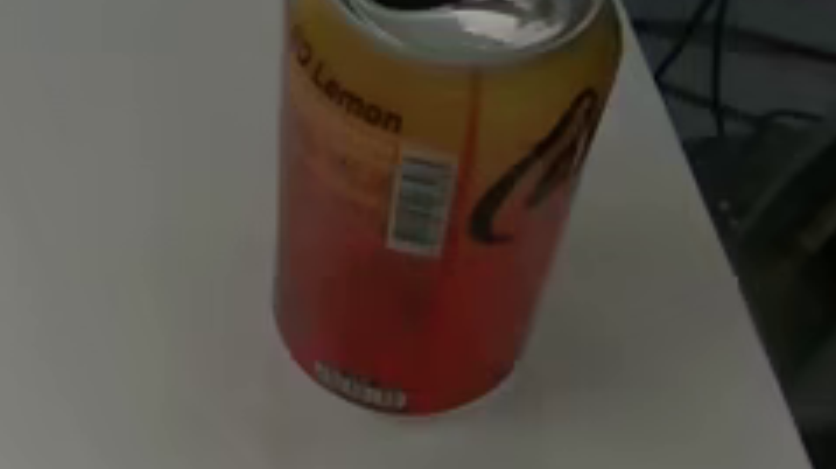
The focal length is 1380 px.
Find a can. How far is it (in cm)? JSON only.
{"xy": [442, 85], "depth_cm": 24.6}
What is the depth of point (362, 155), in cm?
26.3
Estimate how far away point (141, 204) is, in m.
0.379
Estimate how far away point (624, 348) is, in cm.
35.2
